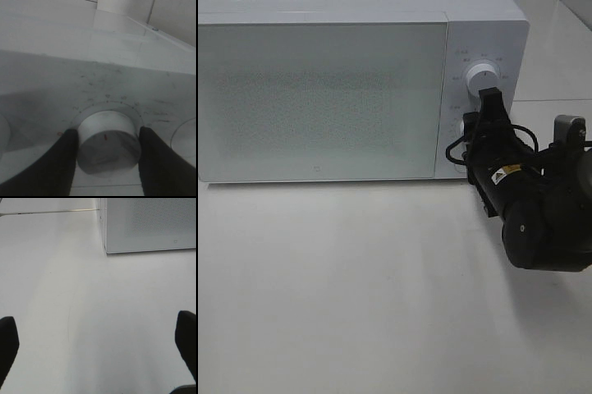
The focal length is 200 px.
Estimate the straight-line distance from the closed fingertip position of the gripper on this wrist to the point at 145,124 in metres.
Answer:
0.027

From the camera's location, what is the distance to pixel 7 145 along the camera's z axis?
4.76 inches

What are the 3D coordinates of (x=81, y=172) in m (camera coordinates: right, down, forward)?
(-0.011, 0.050, 0.141)

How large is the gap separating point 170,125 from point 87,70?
6.6 centimetres

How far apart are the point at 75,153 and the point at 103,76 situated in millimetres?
43

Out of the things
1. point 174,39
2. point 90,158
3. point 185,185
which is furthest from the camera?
point 174,39

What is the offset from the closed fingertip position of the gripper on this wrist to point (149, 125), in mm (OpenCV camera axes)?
(27, -9, 7)

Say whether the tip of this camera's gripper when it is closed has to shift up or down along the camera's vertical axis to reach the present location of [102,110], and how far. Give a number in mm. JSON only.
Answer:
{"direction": "up", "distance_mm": 19}

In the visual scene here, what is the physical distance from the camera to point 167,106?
4.87 inches

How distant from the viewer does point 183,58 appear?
0.146 metres

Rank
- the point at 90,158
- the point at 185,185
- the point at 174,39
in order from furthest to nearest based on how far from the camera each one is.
1. the point at 174,39
2. the point at 90,158
3. the point at 185,185

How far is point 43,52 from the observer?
0.102 metres

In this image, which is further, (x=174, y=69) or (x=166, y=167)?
(x=174, y=69)

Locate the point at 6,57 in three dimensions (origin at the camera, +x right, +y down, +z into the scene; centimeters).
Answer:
(-4.3, -1.9, 9.8)

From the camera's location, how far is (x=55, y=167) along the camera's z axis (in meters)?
0.079

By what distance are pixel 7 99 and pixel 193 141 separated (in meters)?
0.121

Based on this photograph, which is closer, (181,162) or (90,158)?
(181,162)

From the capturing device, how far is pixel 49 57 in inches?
3.97

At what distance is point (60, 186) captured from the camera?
81mm

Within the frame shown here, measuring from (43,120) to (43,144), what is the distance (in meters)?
0.017

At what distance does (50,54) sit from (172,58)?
3.37 inches

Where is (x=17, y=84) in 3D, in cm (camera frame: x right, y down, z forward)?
(-4.0, -0.7, 10.5)

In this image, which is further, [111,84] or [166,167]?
[111,84]

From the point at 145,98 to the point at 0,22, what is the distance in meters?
0.109

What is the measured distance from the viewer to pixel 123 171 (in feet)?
0.376

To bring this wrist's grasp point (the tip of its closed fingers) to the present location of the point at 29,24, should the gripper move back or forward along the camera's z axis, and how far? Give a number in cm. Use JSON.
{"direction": "forward", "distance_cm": 3.0}

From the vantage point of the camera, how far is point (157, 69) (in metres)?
0.113
